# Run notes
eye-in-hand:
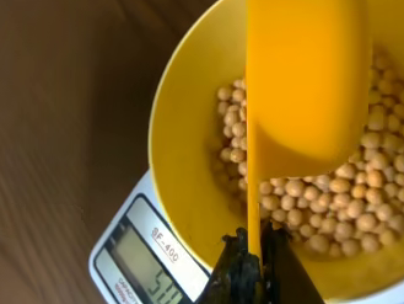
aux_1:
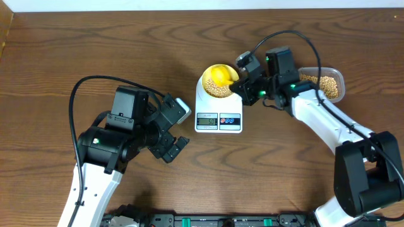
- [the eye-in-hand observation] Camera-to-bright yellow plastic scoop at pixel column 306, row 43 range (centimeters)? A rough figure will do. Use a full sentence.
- The camera's distance to the bright yellow plastic scoop at pixel column 306, row 43 comes out to 9 cm.
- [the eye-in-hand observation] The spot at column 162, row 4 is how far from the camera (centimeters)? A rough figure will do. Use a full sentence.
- From where the picture was taken, the spot at column 162, row 4 is about 29 cm away.
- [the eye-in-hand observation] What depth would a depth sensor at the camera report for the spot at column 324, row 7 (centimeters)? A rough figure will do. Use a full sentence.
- The photo places the spot at column 324, row 7 at a depth of 9 cm.
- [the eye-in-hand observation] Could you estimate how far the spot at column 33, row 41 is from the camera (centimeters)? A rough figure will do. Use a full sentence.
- From the lens, the spot at column 33, row 41 is about 36 cm away.
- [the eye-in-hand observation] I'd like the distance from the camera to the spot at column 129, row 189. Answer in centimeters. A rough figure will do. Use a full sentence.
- The spot at column 129, row 189 has a depth from the camera of 27 cm.
